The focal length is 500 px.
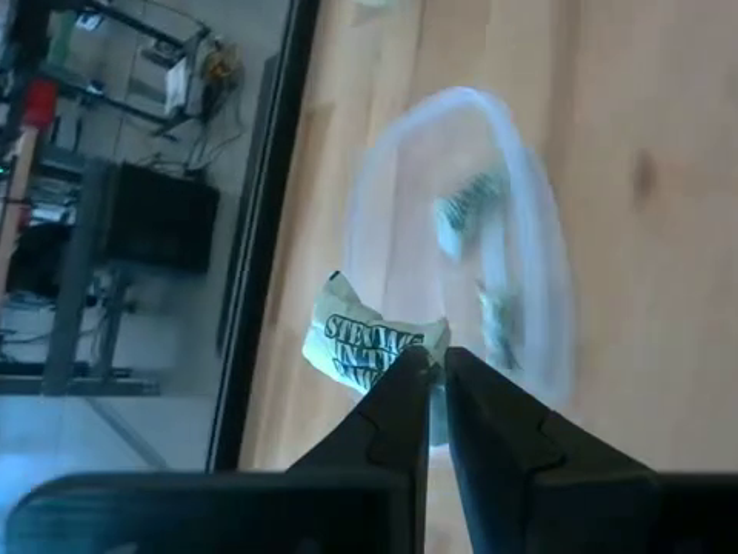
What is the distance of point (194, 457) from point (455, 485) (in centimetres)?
241.5

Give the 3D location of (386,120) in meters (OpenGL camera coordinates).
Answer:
(0.012, 0.100, -0.319)

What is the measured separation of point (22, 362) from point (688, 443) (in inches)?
122.61

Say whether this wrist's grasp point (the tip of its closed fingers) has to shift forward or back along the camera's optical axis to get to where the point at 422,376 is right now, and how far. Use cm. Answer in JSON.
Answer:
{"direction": "back", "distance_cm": 2.0}

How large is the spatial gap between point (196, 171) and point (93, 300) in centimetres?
91.7

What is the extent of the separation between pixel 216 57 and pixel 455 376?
327.3 centimetres

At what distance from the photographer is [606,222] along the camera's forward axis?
0.20 meters

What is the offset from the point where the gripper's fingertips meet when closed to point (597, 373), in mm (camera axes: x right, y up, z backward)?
(74, -17, -80)

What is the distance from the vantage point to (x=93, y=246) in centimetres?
243.6

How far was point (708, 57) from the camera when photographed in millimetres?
179

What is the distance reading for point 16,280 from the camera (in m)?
2.52

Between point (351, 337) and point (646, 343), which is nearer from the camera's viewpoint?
point (351, 337)

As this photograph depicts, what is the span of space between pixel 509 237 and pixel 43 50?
312.9 centimetres

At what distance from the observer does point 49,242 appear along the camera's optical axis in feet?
8.51

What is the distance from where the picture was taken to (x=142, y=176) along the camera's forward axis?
2451 mm

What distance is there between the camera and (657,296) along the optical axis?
0.18 metres

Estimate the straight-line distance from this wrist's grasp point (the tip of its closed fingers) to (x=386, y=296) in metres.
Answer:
0.18

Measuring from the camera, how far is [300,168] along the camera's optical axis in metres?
0.39

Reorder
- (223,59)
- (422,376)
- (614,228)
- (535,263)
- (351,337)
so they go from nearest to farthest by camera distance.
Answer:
(422,376), (351,337), (614,228), (535,263), (223,59)

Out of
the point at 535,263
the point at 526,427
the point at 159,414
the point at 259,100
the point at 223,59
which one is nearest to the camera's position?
the point at 526,427

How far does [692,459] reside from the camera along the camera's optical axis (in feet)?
0.52

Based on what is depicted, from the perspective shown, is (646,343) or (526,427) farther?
(646,343)

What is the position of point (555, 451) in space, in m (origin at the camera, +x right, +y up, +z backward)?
(0.024, -0.022, -0.061)

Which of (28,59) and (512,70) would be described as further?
(28,59)

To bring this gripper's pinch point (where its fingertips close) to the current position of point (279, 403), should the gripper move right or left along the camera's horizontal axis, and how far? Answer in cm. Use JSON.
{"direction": "left", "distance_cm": 7.9}

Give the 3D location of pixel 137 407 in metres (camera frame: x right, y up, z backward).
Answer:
(-1.379, -0.777, -3.020)

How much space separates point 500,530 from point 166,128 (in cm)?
344.1
